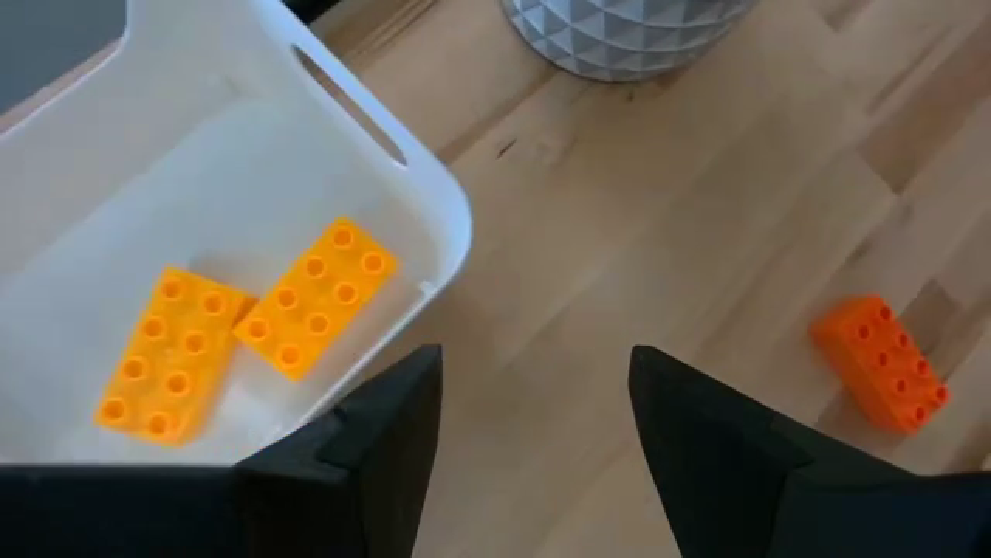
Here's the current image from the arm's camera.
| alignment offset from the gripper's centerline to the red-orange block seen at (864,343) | 0.169 m to the right, then 0.055 m down. |
